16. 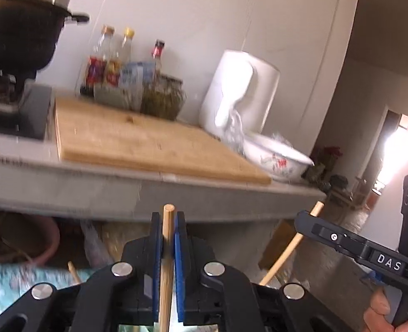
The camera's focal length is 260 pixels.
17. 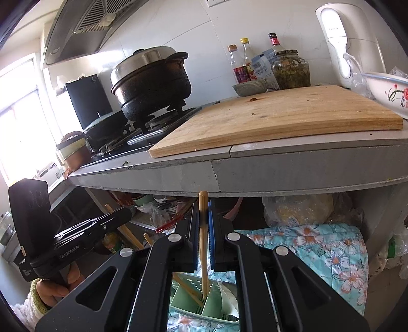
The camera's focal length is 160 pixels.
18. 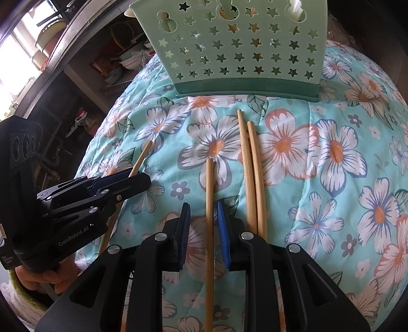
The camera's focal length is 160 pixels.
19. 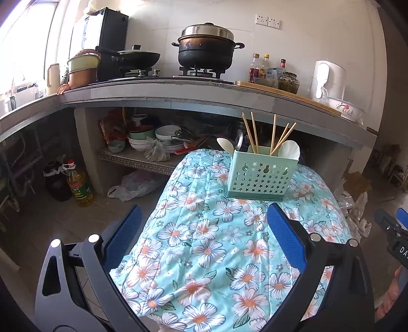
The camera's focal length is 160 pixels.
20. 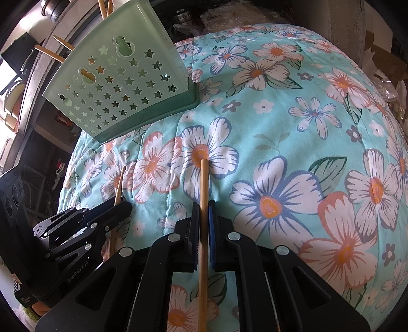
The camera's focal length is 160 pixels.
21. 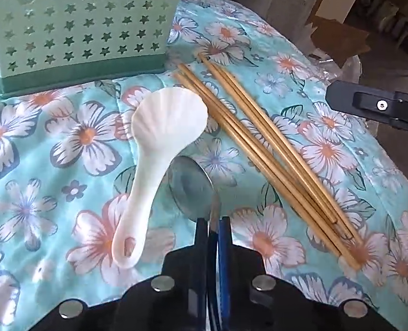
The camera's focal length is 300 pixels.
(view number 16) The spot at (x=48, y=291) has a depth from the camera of 60 millimeters.
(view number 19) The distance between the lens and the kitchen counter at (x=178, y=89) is 501 millimeters.
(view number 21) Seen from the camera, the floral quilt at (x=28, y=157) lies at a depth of 199 millimeters.
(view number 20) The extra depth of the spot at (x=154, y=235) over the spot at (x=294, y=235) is 43 millimeters.
